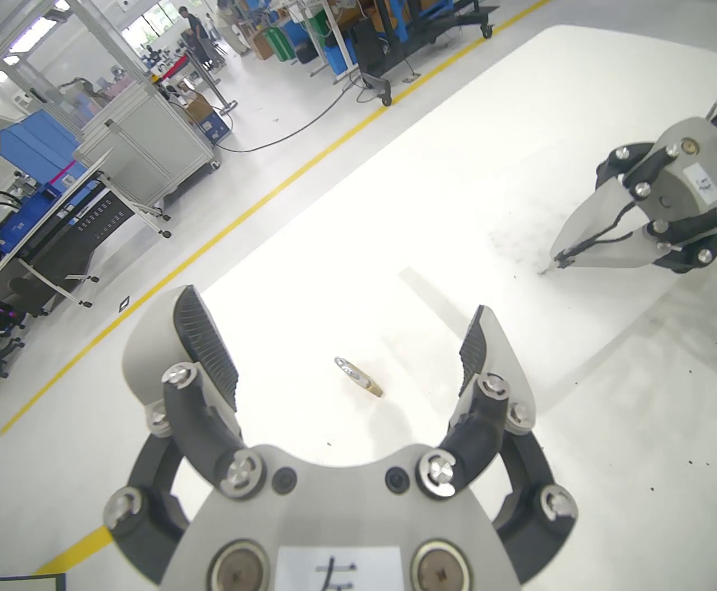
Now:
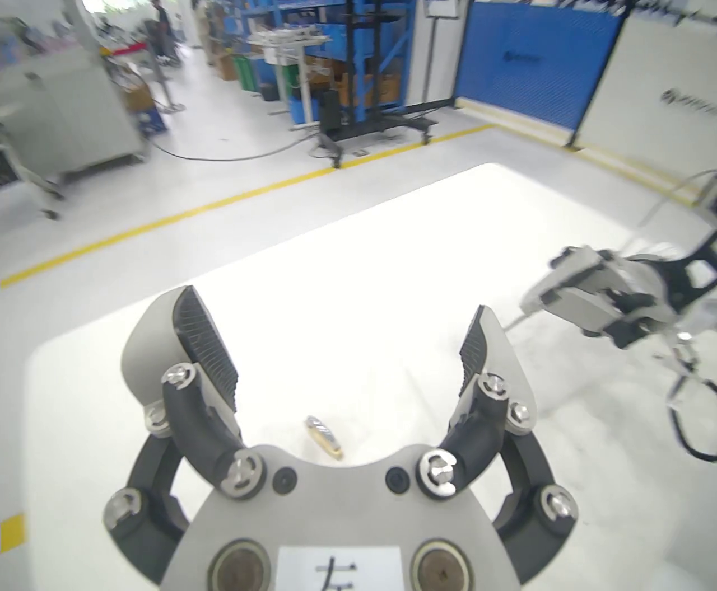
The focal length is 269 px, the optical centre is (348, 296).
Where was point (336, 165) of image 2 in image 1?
[387, 103]
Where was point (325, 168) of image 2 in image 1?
[376, 109]
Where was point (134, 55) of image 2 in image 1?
[183, 71]
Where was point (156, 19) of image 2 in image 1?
[190, 27]
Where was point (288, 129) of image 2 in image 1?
[332, 83]
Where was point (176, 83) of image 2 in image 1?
[224, 81]
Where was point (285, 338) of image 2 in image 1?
[329, 288]
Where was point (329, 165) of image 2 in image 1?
[380, 105]
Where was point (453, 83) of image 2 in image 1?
out of view
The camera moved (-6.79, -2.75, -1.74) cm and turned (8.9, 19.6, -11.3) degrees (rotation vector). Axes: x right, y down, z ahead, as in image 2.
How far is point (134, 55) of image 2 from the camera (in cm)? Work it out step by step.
Same point in image 1: (183, 71)
Lens distortion: too large to triangulate
Depth ≈ 313.6 cm
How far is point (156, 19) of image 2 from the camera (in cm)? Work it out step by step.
Same point in image 1: (190, 27)
Lens distortion: too large to triangulate
Depth ≈ 455.3 cm
